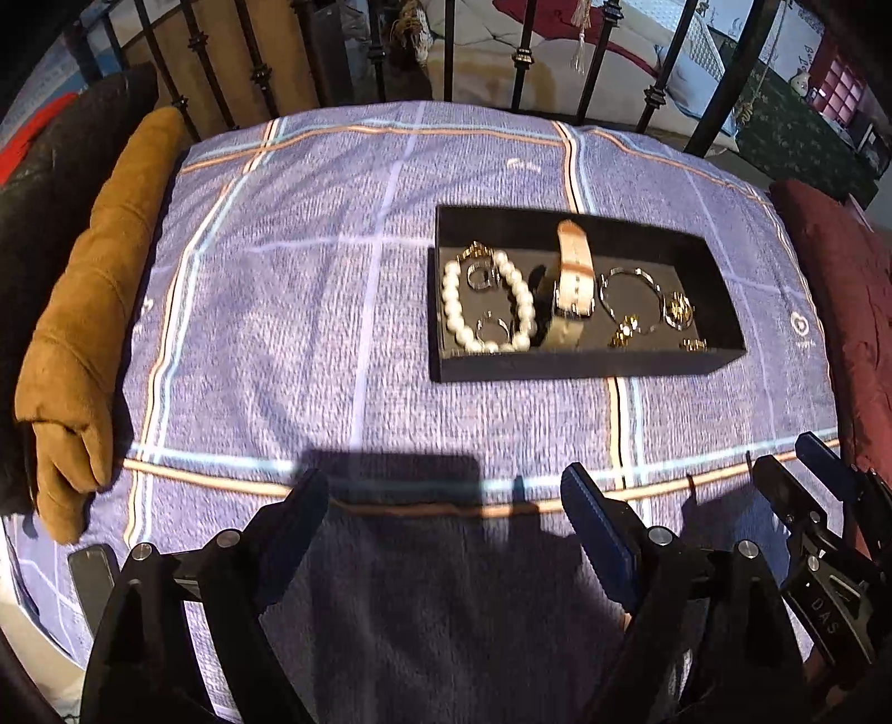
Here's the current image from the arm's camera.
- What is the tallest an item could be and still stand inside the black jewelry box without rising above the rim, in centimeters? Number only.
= 3.6
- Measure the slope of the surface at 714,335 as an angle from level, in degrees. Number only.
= 86
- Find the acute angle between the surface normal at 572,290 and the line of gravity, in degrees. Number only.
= 22
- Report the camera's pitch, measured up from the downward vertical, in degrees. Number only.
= 21
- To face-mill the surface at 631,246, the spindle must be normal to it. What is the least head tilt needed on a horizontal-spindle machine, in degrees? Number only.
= 0
